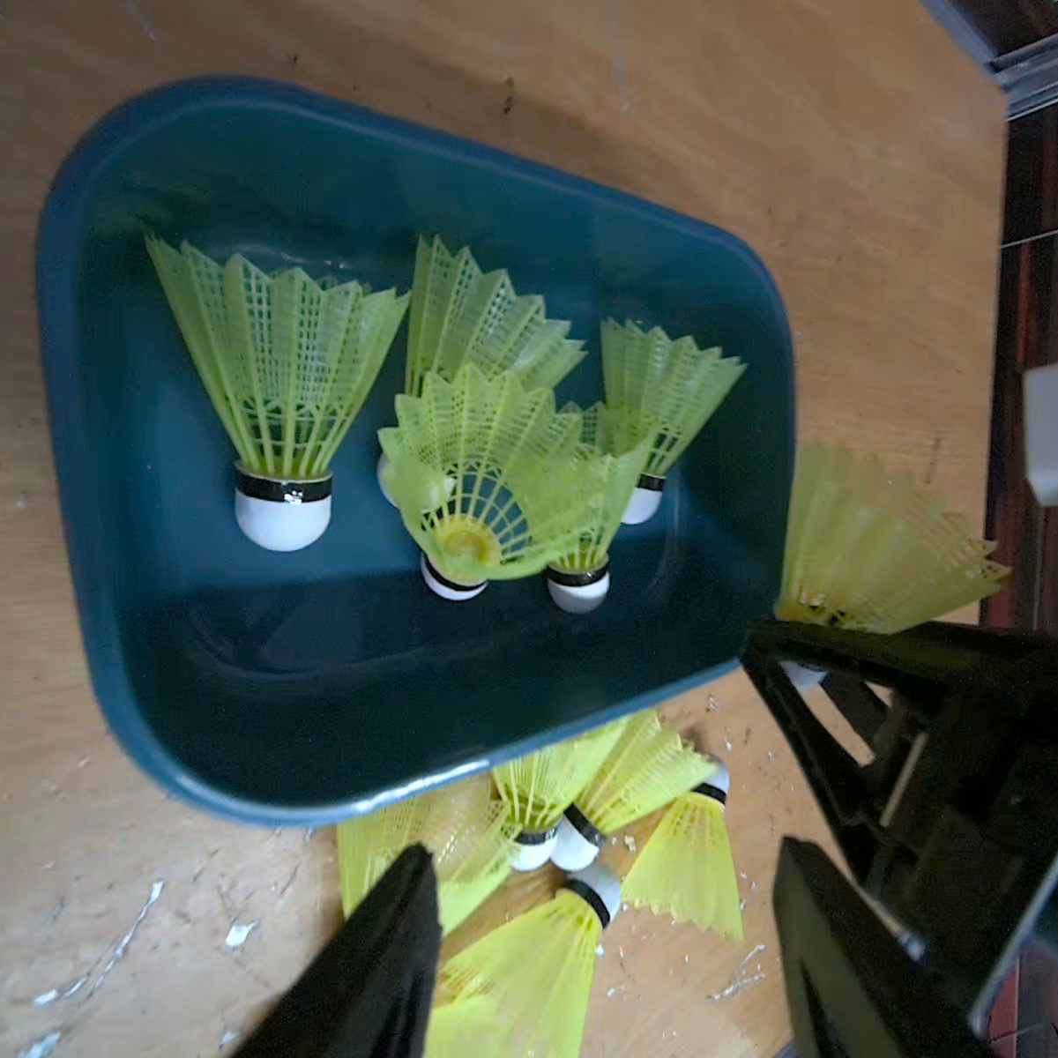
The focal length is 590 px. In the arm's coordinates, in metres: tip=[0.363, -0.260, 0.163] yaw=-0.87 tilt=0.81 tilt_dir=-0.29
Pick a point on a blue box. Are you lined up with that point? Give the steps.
Blue box: pixel (298, 689)
Spot straight below the gripper: (313, 669)
Offset right in the picture ≈ -0.006 m
Offset up in the picture ≈ -0.005 m
Picture right, in the arm's axes = (cos(yaw), sin(yaw)) = (cos(-0.87), sin(-0.87)) = (0.645, -0.764)
Picture up, in the arm's axes = (-sin(yaw), cos(yaw)) = (0.764, 0.645)
Move = offset right · picture right + offset up · picture up = -0.006 · (0.645, -0.764) + (-0.005) · (0.764, 0.645) = (-0.008, 0.001) m
Goal = tip + move = (0.363, -0.260) + (-0.008, 0.001) = (0.355, -0.259) m
Distance to move = √((-0.008)² + 0.001²) = 0.008 m
Lined up (within 0.02 m)? 0.008 < 0.02, so yes
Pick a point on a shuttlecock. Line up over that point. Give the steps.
Shuttlecock: pixel (286, 339)
Spot straight below the gripper: (313, 669)
Offset right in the picture ≈ -0.018 m
Offset up in the picture ≈ 0.094 m
Picture right, in the arm's axes = (cos(yaw), sin(yaw)) = (cos(-0.87), sin(-0.87)) = (0.645, -0.764)
Picture up, in the arm's axes = (-sin(yaw), cos(yaw)) = (0.764, 0.645)
Move = offset right · picture right + offset up · picture up = -0.018 · (0.645, -0.764) + 0.094 · (0.764, 0.645) = (0.060, 0.074) m
Goal = tip + move = (0.363, -0.260) + (0.060, 0.074) = (0.423, -0.186) m
Distance to move = √(0.060² + 0.074²) = 0.095 m
Lined up already (within 0.02 m)? 0.095 ≥ 0.02, so no
